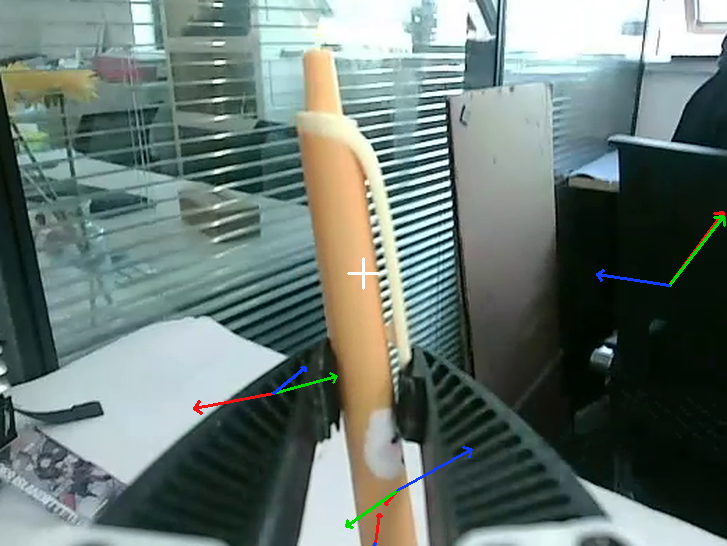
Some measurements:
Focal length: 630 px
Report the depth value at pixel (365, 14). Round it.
Looks like 91 cm.

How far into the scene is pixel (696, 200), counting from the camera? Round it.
About 62 cm.

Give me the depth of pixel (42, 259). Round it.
The depth is 66 cm.

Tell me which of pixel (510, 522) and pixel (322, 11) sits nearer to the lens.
That would be pixel (510, 522).

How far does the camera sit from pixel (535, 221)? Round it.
Approximately 126 cm.

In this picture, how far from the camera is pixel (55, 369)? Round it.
Pixel (55, 369) sits about 67 cm away.

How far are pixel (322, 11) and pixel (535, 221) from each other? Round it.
Around 63 cm, point to point.

